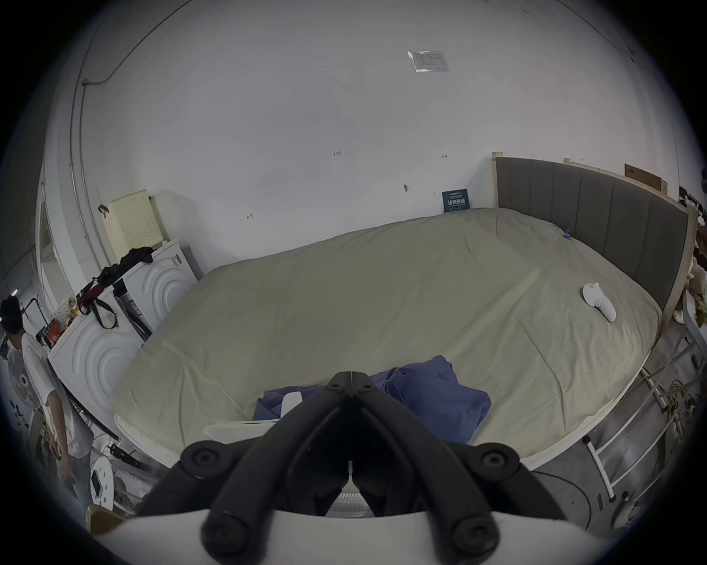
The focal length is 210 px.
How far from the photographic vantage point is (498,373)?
0.967ft

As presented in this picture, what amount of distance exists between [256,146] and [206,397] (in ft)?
4.12

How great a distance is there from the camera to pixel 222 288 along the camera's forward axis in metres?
0.93

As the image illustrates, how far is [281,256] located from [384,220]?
636mm

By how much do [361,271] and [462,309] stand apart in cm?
37.0

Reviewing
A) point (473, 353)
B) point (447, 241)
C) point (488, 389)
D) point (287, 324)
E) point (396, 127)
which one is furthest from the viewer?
point (396, 127)

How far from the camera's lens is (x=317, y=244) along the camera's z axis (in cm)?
111.9

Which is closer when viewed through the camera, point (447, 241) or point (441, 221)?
point (447, 241)

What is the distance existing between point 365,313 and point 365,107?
1099mm

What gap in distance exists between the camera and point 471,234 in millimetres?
763

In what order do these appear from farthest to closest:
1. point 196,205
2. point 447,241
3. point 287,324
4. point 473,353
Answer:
1. point 196,205
2. point 447,241
3. point 287,324
4. point 473,353

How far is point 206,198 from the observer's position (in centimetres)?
111.6

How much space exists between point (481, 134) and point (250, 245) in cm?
166.5

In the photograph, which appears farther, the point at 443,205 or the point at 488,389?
the point at 443,205

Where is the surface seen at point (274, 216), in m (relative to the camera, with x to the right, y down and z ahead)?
(-0.491, -0.415, 1.198)

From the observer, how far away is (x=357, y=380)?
96mm

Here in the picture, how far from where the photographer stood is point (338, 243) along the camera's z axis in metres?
1.04

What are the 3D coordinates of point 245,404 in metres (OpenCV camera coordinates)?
(-0.230, 0.259, 0.358)

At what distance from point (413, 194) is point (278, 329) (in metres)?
1.04

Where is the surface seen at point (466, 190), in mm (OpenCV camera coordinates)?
(703, -578, 1103)

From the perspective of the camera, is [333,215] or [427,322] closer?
[427,322]

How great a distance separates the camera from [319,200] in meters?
1.16

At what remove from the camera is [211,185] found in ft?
3.53
